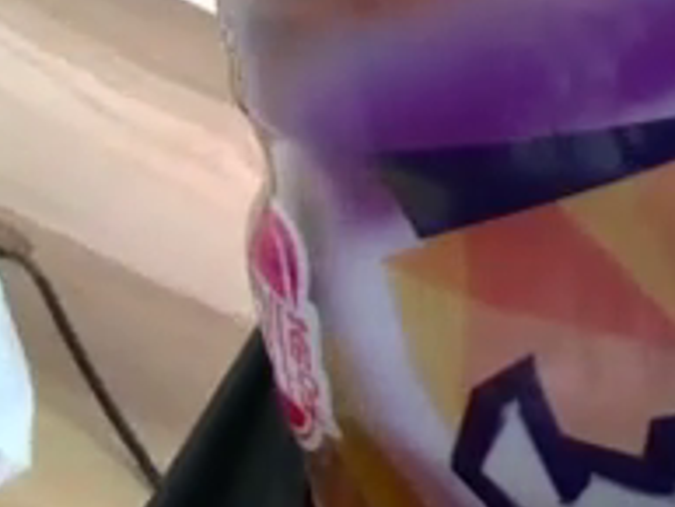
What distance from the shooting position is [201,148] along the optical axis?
0.59 metres

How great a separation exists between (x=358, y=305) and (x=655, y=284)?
0.73 inches

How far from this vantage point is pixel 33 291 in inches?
21.67

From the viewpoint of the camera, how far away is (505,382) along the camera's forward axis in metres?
0.07

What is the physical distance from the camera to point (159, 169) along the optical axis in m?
0.59

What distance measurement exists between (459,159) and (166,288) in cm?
55.7

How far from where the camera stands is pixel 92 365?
491 mm

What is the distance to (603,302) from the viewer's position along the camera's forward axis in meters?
0.06

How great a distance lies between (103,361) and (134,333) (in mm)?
38

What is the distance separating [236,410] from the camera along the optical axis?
0.338 feet

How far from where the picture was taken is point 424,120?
0.06 meters

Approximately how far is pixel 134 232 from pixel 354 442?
0.54m

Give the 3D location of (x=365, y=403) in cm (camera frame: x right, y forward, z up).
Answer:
(0.2, 7.5, -1.0)

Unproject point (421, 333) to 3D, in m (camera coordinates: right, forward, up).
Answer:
(0.005, 0.069, -0.005)

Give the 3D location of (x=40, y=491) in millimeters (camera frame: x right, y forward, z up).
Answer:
(-102, 412, -83)

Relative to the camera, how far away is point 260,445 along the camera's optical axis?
0.329ft
